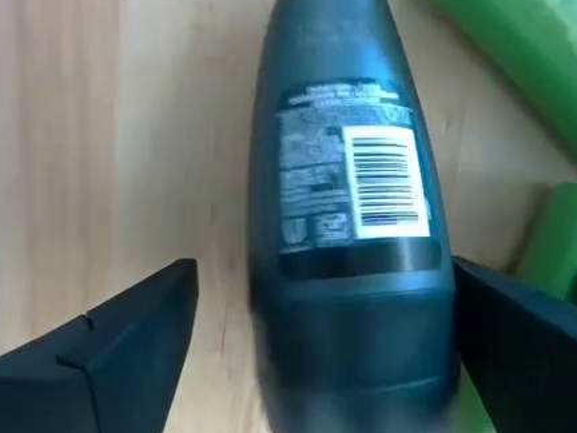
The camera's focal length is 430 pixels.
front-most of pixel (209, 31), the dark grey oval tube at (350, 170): dark grey oval tube at (350, 170)
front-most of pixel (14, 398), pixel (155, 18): pixel (14, 398)
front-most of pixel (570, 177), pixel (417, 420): pixel (417, 420)
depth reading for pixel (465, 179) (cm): 12.0
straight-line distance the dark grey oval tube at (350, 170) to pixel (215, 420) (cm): 9.2
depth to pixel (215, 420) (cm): 13.0
